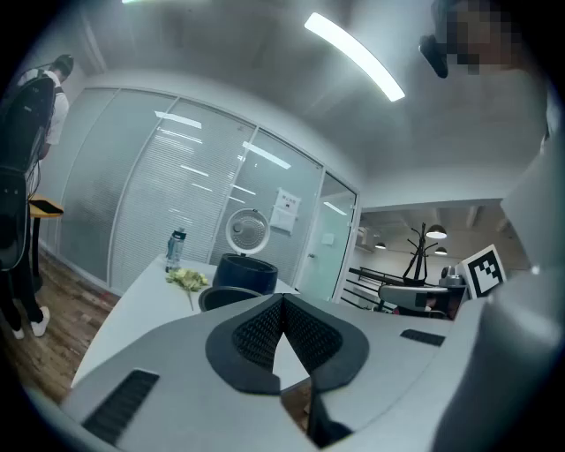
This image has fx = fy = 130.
### In this image, is the surface at 372,207 over 3 m away from the camera? Return a boolean.
false

### In this image, is the cooker seen at 242,270 over 0.3 m away from the camera? Return a boolean.
true

### In this image, is the surface at 189,192 over 0.5 m away from the camera? Return a boolean.
true

### In this image, is the surface at 166,222 over 2 m away from the camera? Return a boolean.
false

### In this image, is the surface at 287,246 over 1 m away from the camera? Return a boolean.
true

